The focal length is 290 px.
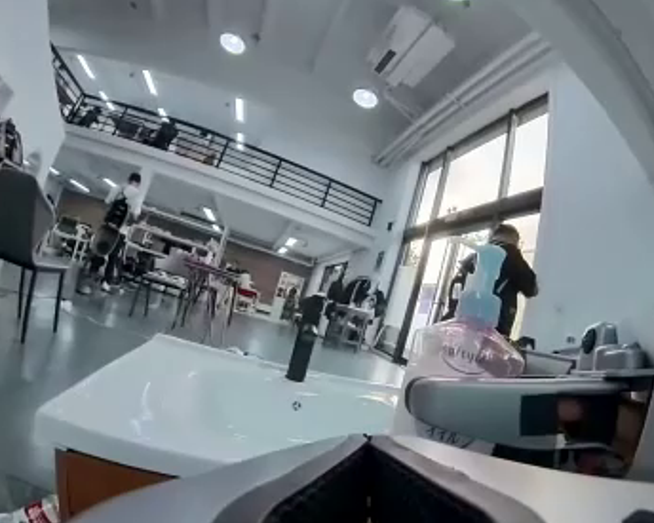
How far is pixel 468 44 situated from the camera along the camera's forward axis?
386.1 centimetres

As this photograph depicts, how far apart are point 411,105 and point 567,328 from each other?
534.5cm

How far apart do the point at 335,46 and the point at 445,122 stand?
106.18 inches

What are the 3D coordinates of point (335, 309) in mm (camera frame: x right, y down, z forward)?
(153, 889, 5344)

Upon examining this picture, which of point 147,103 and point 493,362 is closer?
point 493,362

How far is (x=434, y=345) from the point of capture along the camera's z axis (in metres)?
0.155

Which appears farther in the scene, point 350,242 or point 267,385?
point 350,242

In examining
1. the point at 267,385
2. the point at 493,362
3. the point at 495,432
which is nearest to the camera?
the point at 495,432

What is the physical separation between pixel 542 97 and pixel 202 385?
5.102 metres

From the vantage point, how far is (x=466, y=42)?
3.857 meters

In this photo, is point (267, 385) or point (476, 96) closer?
point (267, 385)

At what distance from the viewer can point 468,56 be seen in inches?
159.77

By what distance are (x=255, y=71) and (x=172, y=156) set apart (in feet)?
9.094

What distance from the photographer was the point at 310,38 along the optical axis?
5.404m

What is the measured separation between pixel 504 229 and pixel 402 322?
3.226m

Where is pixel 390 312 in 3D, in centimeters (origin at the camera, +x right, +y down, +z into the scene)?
(125.0, 100.8, 550.3)

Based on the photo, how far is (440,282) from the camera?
4349 mm

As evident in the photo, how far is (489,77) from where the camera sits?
3.681 metres

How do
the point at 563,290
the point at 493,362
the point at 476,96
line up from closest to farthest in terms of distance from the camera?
1. the point at 493,362
2. the point at 563,290
3. the point at 476,96

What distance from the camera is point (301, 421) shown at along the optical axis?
1.591 ft

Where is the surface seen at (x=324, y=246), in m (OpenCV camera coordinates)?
(-0.076, -0.392, 7.374)

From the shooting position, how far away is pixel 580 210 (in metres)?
2.095

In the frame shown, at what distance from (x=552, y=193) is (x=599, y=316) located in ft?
4.683
